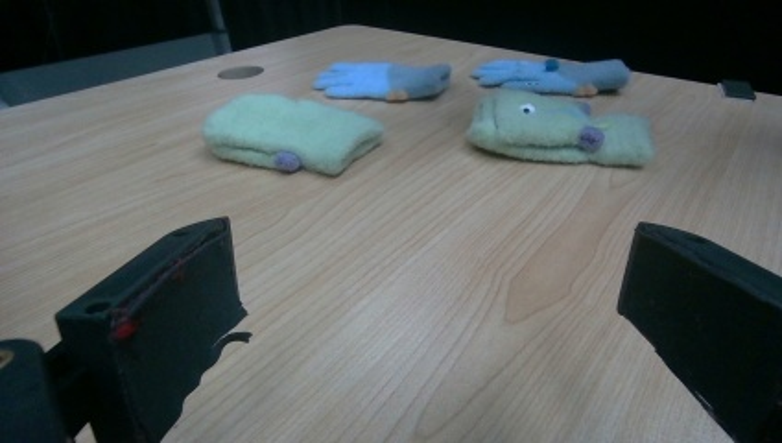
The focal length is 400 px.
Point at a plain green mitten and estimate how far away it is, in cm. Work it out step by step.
Pixel: (277, 133)
Edges: (206, 120), (371, 148)
Apparent size = √((371 - 206)² + (148 - 120)²) = 167 px
Real size ≈ 11.2 cm
Distance from the camera = focal length × real size / apparent size = 400 × 11.2 / 167 = 26.8 cm
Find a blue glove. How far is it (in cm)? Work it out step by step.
Pixel: (380, 80)
Edges: (314, 82), (449, 82)
Apparent size = 449 - 314 = 135 px
Real size ≈ 12.9 cm
Distance from the camera = focal length × real size / apparent size = 400 × 12.9 / 135 = 38.2 cm
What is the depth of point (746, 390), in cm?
6.3
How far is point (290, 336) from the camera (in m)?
0.156
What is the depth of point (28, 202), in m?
0.239
